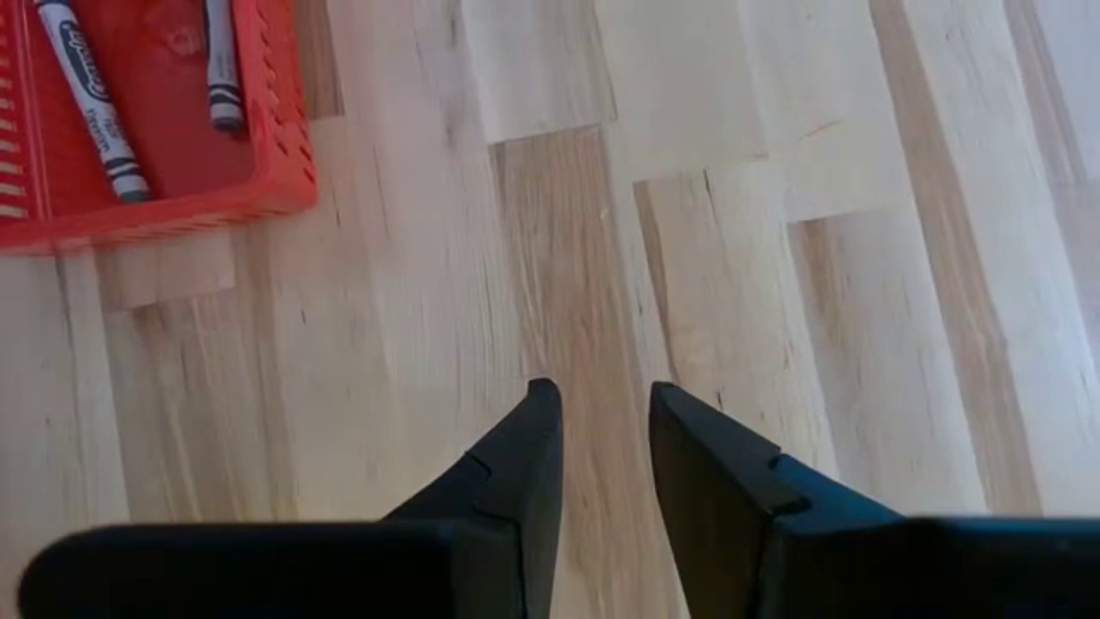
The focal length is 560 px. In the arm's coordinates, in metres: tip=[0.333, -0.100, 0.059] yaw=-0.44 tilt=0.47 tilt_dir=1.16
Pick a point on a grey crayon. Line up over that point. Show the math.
Grey crayon: at (116, 155)
Spot straight below the gripper: (598, 392)
Gap right in the image ≈ -0.150 m
Gap up in the image ≈ 0.072 m
Image right, in the arm's axes = (cos(yaw), sin(yaw)) = (cos(-0.44), sin(-0.44)) = (0.905, -0.426)
Image up, in the arm's axes = (-sin(yaw), cos(yaw)) = (0.426, 0.905)
Move = gap right * image right + gap up * image up = -0.150 * (0.905, -0.426) + 0.072 * (0.426, 0.905) = (-0.105, 0.129) m
New position = tip + move = (0.333, -0.100) + (-0.105, 0.129) = (0.228, 0.029) m
Distance to move = sqrt((-0.105)^2 + 0.129^2) = 0.166 m
Already lined up (within 0.02 m)? 0.166 >= 0.02, so no
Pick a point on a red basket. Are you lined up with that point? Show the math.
Red basket: at (212, 169)
Spot straight below the gripper: (598, 392)
Gap right in the image ≈ -0.126 m
Gap up in the image ≈ 0.070 m
Image right, in the arm's axes = (cos(yaw), sin(yaw)) = (cos(-0.44), sin(-0.44)) = (0.905, -0.426)
Image up, in the arm's axes = (-sin(yaw), cos(yaw)) = (0.426, 0.905)
Move = gap right * image right + gap up * image up = -0.126 * (0.905, -0.426) + 0.070 * (0.426, 0.905) = (-0.084, 0.117) m
New position = tip + move = (0.333, -0.100) + (-0.084, 0.117) = (0.249, 0.017) m
Distance to move = sqrt((-0.084)^2 + 0.117^2) = 0.144 m
Lined up (within 0.02 m)? 0.144 >= 0.02, so no
